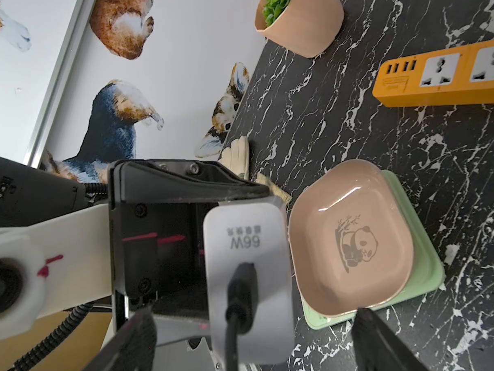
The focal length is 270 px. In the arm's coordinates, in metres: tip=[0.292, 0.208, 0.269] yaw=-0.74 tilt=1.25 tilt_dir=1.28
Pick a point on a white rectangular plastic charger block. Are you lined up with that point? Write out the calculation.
White rectangular plastic charger block: at (256, 223)
Spot straight below the gripper: (257, 322)
Offset right in the image ≈ 0.017 m
Offset up in the image ≈ 0.025 m
Image right, in the arm's axes = (cos(yaw), sin(yaw)) = (cos(-0.74), sin(-0.74)) = (0.738, -0.674)
Image up, in the arm's axes = (-sin(yaw), cos(yaw)) = (0.674, 0.738)
Move = offset right * image right + offset up * image up = 0.017 * (0.738, -0.674) + 0.025 * (0.674, 0.738) = (0.029, 0.007) m
New position = tip + move = (0.292, 0.208) + (0.029, 0.007) = (0.321, 0.215) m
Distance to move = sqrt(0.029^2 + 0.007^2) = 0.030 m
Lined up (within 0.02 m)? 0.030 >= 0.02, so no
